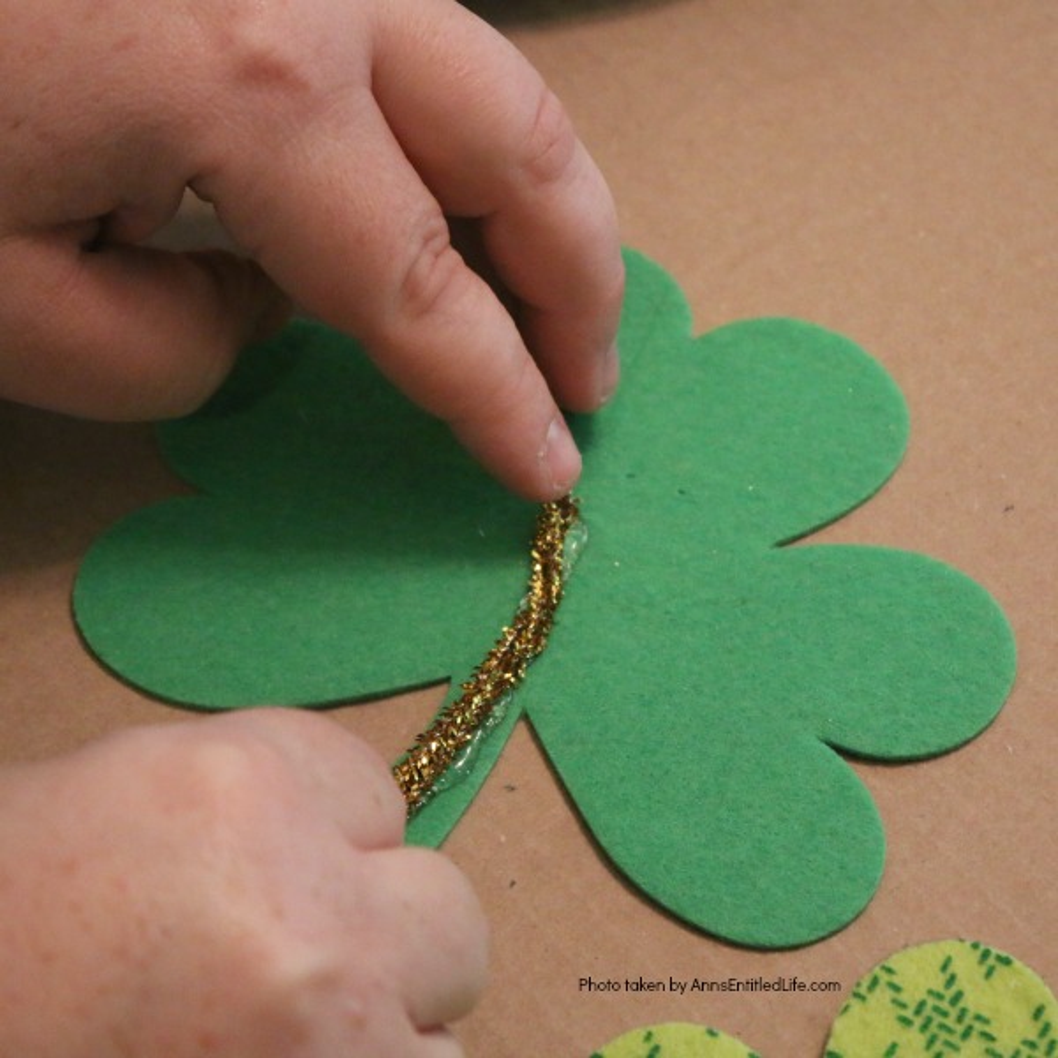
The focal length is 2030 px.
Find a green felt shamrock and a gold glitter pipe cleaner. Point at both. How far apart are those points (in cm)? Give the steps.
Green felt shamrock: at (639, 626), depth: about 26.1 cm
Gold glitter pipe cleaner: at (496, 662), depth: about 25.8 cm
Difference in the image plane: about 1.9 cm
Depth difference = 26.1 - 25.8 = 0.3 cm
Total distance = sqrt(difference in the image plane^2 + depth difference^2) = sqrt(1.9^2 + 0.3^2) = 1.9 cm
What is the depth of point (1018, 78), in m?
0.320
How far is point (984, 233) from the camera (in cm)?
29.9
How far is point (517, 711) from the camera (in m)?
0.257
